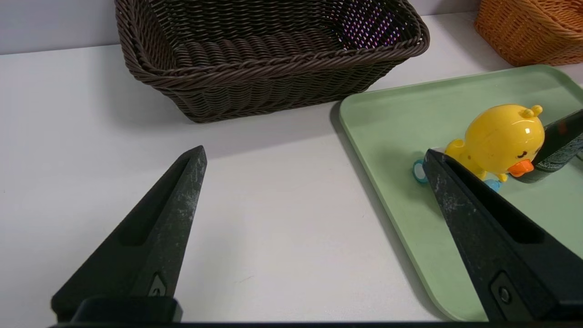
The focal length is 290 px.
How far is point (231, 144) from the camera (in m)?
0.33
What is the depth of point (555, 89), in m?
0.44
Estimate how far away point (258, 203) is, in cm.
29.3
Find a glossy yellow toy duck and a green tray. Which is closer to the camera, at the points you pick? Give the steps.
Glossy yellow toy duck: pixel (498, 148), depth ≈ 22.9 cm
Green tray: pixel (406, 120), depth ≈ 37.2 cm
Compare the depths: 22.9 < 37.2
Closer to the camera: glossy yellow toy duck
